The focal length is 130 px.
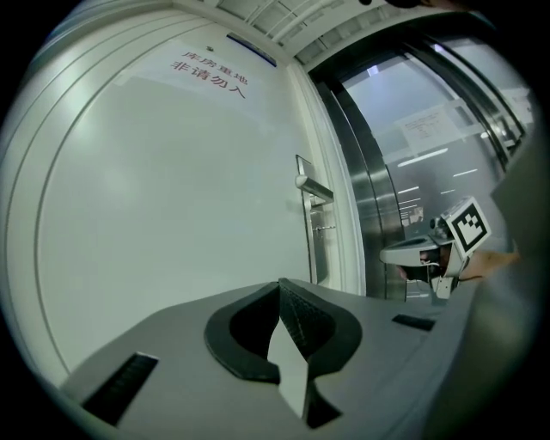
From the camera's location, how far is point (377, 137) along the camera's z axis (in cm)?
56.2

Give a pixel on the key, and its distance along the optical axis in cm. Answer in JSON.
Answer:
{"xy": [320, 228], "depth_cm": 31.2}

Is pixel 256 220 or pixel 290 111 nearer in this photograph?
pixel 256 220

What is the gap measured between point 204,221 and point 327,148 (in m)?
0.435

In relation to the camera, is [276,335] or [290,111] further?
[290,111]

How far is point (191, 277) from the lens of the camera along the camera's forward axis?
0.124 meters

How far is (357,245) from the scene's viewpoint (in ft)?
1.161

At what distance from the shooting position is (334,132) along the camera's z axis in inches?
24.24

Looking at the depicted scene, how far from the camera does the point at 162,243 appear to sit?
0.111m

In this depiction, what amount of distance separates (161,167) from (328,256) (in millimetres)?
376

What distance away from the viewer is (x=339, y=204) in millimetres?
353

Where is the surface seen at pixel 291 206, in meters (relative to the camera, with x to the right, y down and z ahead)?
(0.031, -0.024, 0.267)

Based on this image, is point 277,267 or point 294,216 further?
point 294,216

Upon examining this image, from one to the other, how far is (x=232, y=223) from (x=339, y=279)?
0.982ft

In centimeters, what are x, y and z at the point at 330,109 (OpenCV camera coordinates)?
(36.0, -73.3, 68.1)

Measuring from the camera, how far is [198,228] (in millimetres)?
142

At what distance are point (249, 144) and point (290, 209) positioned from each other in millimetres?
149

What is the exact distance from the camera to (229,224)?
0.170 meters
